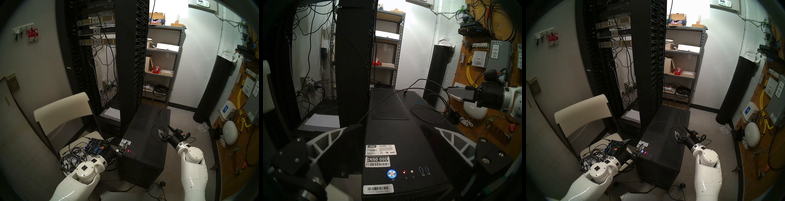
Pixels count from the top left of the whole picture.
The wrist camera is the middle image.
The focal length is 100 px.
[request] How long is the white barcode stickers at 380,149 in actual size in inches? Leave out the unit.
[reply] 2.7
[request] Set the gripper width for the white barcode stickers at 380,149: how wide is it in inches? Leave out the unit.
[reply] 1.0
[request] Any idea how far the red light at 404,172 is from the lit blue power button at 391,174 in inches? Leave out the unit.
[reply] 1.0
